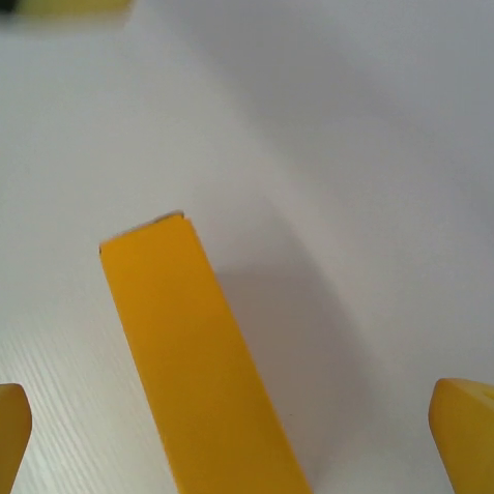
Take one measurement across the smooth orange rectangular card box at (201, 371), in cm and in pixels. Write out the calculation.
Real size ≈ 3.9 cm
Endpoints: (147, 396), (248, 351)
Size in pixels = sqrt((248 - 147)^2 + (396 - 351)^2) = 111 px
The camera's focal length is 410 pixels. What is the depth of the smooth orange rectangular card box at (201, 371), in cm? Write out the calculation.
Distance = focal length * real size / size in pixels = 410 * 3.9 / 111 = 14.4 cm
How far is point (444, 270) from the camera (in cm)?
26.9
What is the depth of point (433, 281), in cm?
26.7
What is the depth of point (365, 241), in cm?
27.9
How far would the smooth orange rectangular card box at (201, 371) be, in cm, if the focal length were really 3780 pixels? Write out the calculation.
Distance = focal length * real size / size in pixels = 3780 * 3.9 / 111 = 132.8 cm
